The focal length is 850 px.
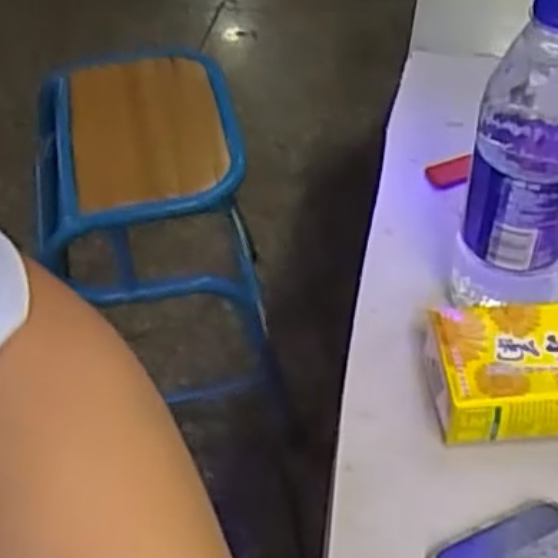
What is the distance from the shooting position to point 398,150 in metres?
0.654

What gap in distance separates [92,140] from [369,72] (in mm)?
921

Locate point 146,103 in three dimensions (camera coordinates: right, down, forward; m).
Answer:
(-0.183, -0.243, 1.172)

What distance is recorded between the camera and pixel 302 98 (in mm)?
1890

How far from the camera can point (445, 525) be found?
45.5cm

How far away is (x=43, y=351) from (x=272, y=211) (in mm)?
1393

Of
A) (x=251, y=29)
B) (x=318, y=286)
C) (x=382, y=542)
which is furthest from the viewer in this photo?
(x=251, y=29)

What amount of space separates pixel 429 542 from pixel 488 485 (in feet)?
0.149

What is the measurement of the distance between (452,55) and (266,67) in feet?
4.217

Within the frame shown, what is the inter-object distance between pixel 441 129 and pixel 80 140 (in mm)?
667

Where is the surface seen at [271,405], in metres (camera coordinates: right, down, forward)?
(-0.009, 0.171, 1.209)

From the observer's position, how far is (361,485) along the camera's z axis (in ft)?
1.561

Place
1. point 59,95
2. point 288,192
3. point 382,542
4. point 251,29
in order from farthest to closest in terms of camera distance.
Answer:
point 251,29, point 288,192, point 59,95, point 382,542

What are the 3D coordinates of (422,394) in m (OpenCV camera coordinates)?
(0.085, 0.067, 0.510)

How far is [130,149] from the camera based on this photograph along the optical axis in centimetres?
117.8

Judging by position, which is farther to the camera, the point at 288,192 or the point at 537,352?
the point at 288,192

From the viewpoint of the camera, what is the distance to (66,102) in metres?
1.189

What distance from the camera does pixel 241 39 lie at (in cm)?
209.3

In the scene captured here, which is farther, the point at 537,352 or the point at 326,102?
the point at 326,102

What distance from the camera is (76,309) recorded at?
37.4 cm

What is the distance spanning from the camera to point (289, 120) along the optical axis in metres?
1.817

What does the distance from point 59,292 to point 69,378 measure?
0.127 feet
